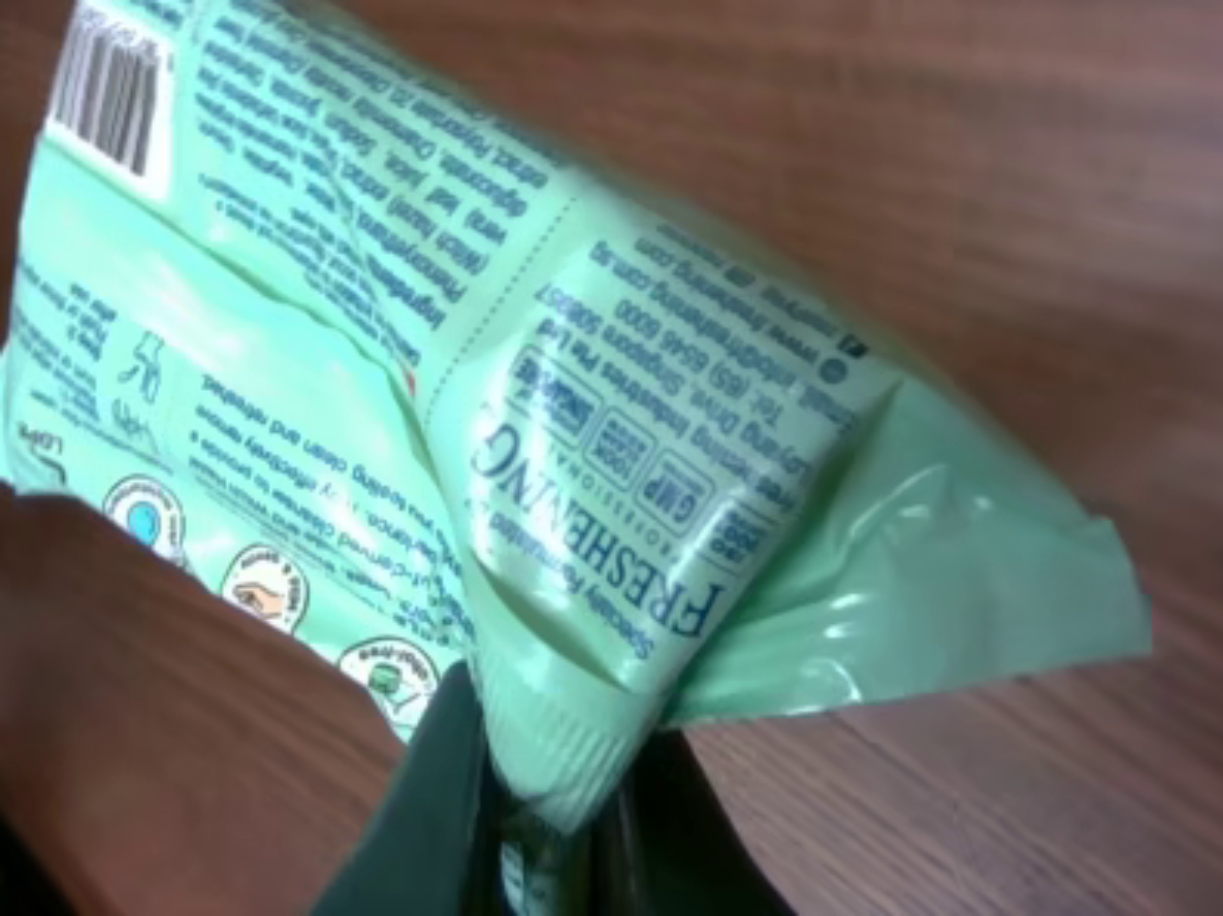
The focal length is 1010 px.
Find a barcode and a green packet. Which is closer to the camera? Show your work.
Barcode: pixel (100, 100), depth: about 11.3 cm
Green packet: pixel (444, 391), depth: about 8.8 cm
Compare the depths: 8.8 < 11.3
Answer: green packet
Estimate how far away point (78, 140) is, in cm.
11.6
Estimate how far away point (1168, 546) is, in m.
0.21
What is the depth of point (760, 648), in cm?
8.5
